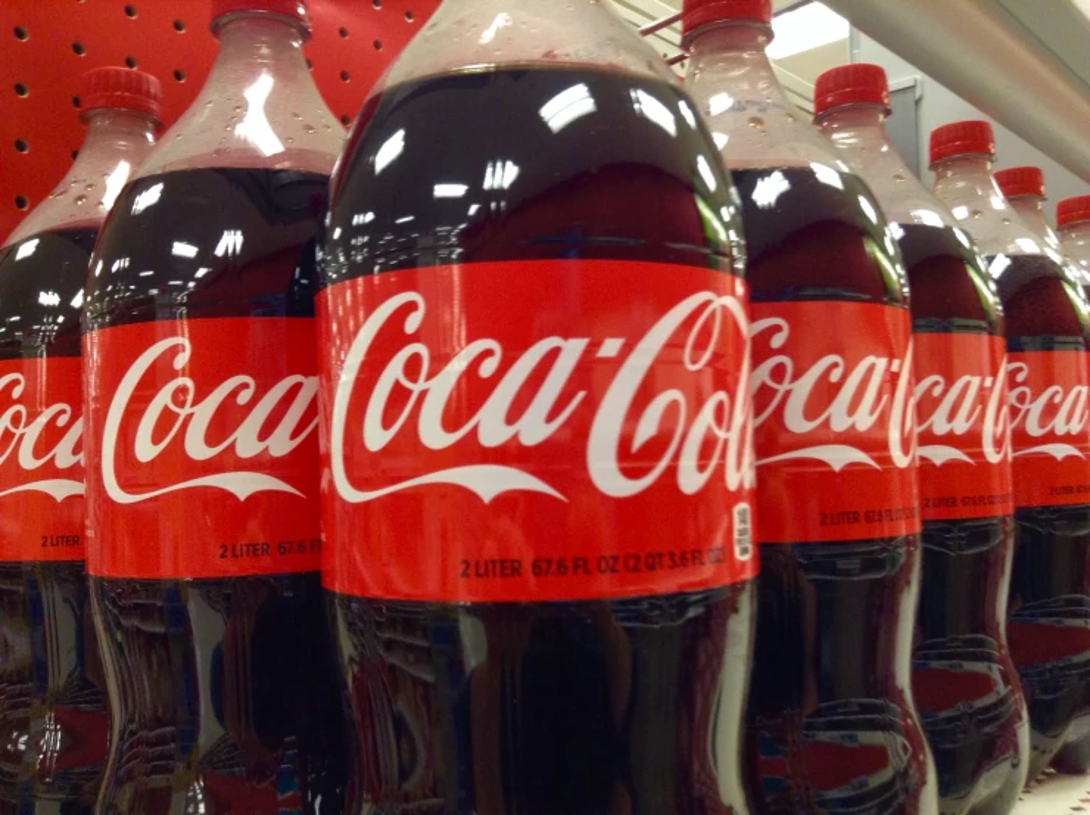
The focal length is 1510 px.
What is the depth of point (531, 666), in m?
0.416
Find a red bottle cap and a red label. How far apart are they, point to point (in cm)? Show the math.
Red bottle cap: at (121, 90), depth ≈ 56.7 cm
Red label: at (536, 432), depth ≈ 40.6 cm
Difference in the image plane ≈ 20.1 cm
Depth difference = 56.7 − 40.6 = 16.1 cm
Distance = √(difference in the image plane² + depth difference²) = √(20.1² + 16.1²) = 25.8 cm
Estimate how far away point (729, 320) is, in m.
0.433
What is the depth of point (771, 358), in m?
0.482
